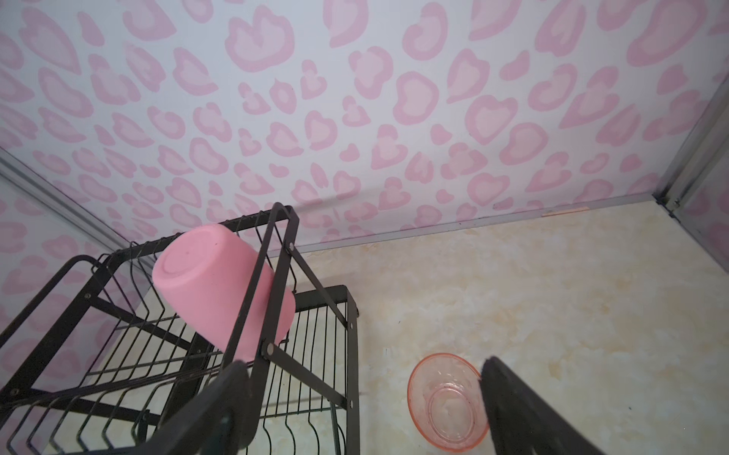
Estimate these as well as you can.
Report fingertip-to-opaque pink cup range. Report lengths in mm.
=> 141
